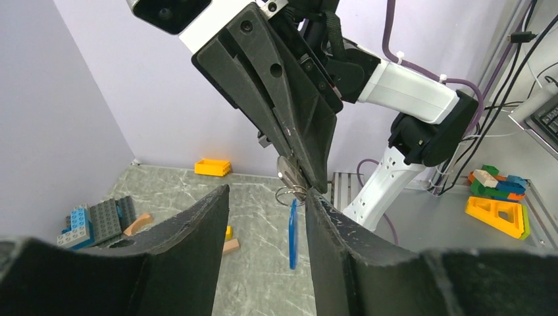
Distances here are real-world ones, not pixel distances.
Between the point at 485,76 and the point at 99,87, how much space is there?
1.009 m

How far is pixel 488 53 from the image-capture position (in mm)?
608

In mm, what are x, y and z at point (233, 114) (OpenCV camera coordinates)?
(-131, -130, 826)

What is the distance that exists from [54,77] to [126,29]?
0.214m

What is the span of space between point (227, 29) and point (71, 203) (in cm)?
81.9

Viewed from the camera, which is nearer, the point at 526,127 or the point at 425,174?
the point at 526,127

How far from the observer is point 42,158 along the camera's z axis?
68.5 centimetres

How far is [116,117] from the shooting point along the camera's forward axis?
2.969 ft

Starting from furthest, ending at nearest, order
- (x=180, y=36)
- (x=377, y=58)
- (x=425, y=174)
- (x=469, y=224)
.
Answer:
(x=425, y=174), (x=469, y=224), (x=377, y=58), (x=180, y=36)

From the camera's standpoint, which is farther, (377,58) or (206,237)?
(377,58)

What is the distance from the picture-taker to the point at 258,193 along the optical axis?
0.873 metres

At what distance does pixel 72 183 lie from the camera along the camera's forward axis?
775 millimetres

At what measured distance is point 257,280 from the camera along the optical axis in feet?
2.205

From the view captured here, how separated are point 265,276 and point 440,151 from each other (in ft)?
1.547

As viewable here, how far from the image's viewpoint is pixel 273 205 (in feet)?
2.742

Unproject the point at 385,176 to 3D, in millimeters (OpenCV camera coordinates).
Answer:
(196, 31, 520)

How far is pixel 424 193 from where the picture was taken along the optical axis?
2.755 ft
